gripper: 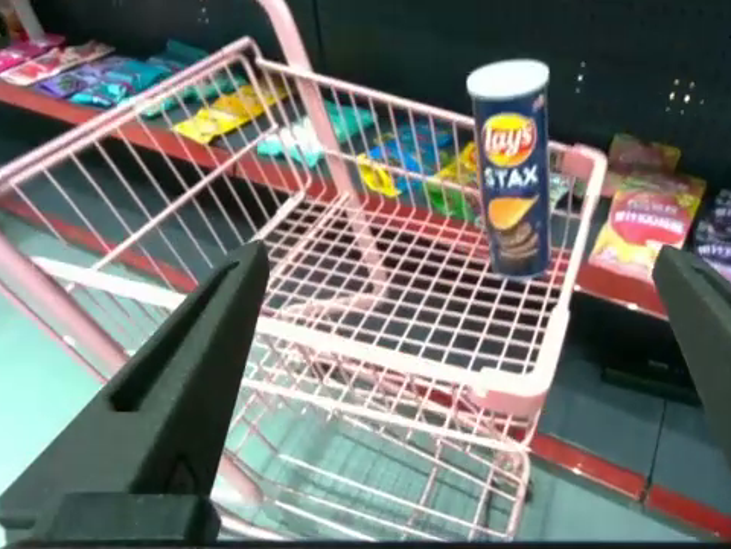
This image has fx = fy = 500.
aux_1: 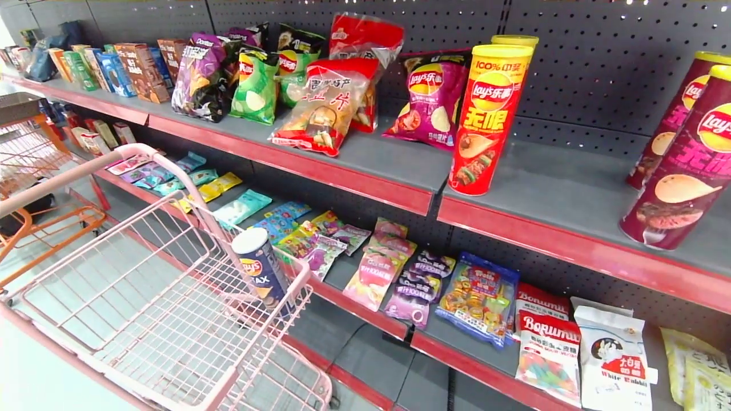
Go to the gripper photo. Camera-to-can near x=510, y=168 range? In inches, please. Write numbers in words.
eighteen inches
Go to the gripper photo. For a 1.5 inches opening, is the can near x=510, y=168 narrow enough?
no
